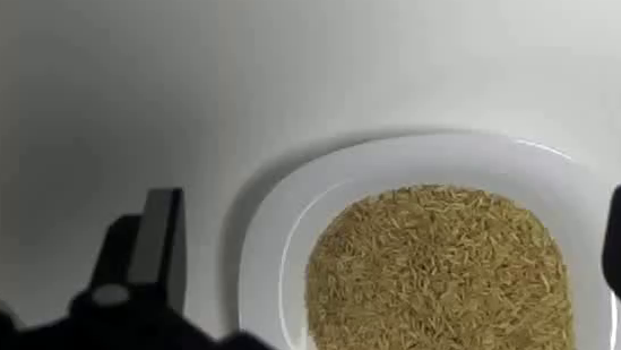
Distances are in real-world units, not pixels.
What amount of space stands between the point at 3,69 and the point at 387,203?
24.2 cm

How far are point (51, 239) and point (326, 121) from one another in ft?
0.62

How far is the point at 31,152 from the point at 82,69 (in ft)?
0.20

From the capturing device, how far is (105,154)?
46.1 centimetres

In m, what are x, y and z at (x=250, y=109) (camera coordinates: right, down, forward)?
(-0.035, -0.038, 0.447)

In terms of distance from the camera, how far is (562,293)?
0.45 metres

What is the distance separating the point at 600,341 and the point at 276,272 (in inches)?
7.36

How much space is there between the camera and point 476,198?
436 millimetres

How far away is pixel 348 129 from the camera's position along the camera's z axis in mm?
445

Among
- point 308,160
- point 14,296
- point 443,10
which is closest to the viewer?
point 443,10

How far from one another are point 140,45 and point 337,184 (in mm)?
140

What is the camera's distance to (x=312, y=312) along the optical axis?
1.529ft

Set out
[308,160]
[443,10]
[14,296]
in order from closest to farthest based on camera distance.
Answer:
[443,10] → [308,160] → [14,296]

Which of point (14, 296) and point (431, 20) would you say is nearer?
point (431, 20)

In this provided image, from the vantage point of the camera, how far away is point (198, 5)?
43.4 cm

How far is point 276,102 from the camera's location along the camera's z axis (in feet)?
1.46

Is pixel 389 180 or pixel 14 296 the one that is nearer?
pixel 389 180

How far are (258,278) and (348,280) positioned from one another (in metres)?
0.06

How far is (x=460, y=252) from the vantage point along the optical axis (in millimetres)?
443

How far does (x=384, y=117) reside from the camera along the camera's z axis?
1.451 ft

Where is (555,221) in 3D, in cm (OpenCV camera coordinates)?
(13.3, 2.5, 43.9)

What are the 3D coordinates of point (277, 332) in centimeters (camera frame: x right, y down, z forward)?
(-2.1, 9.6, 48.1)
